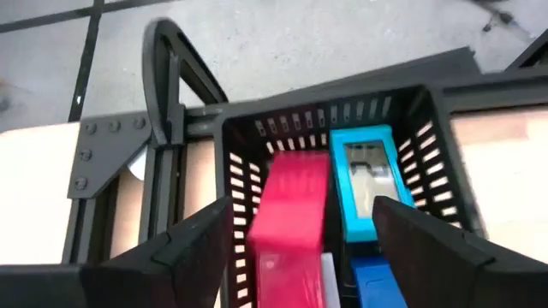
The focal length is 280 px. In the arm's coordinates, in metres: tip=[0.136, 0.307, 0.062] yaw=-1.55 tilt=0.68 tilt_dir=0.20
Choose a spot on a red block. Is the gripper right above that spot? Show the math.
Red block: pixel (291, 217)
Going straight down, the gripper lands at: (305, 213)
Offset right in the image: about -0.006 m
Offset up in the image: about -0.002 m
Image right, in the arm's axes = (cos(yaw), sin(yaw)) = (cos(-1.55), sin(-1.55)) = (0.021, -1.000)
Image up, in the arm's axes = (-sin(yaw), cos(yaw)) = (1.000, 0.021)
Move = offset right * image right + offset up * image up = -0.006 * (0.021, -1.000) + (-0.002) * (1.000, 0.021) = (-0.002, 0.006) m
New position = tip + move = (0.136, 0.307) + (-0.002, 0.006) = (0.134, 0.313) m
Length of the move = sqrt((-0.002)^2 + 0.006^2) = 0.006 m
Lined up (within 0.02 m)? 0.006 < 0.02, so yes
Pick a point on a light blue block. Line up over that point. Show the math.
Light blue block: pixel (364, 174)
Going straight down, the gripper lands at: (305, 213)
Offset right in the image: about 0.031 m
Offset up in the image: about 0.020 m
Image right, in the arm's axes = (cos(yaw), sin(yaw)) = (cos(-1.55), sin(-1.55)) = (0.021, -1.000)
Image up, in the arm's axes = (-sin(yaw), cos(yaw)) = (1.000, 0.021)
Move = offset right * image right + offset up * image up = 0.031 * (0.021, -1.000) + 0.020 * (1.000, 0.021) = (0.021, -0.031) m
New position = tip + move = (0.136, 0.307) + (0.021, -0.031) = (0.157, 0.276) m
Length of the move = sqrt(0.021^2 + (-0.031)^2) = 0.037 m
Already lined up (within 0.02 m)? 0.037 >= 0.02, so no
